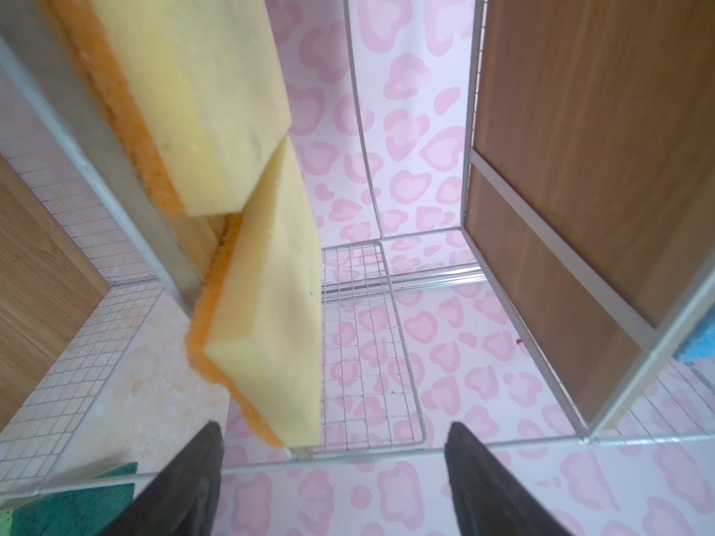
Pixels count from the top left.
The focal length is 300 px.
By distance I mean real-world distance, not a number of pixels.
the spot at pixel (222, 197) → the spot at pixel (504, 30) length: 21 cm
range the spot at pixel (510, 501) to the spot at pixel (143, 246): 10 cm
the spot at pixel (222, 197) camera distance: 7 cm
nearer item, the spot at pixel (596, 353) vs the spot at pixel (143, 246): The spot at pixel (143, 246)
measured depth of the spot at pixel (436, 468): 54 cm
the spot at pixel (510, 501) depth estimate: 7 cm
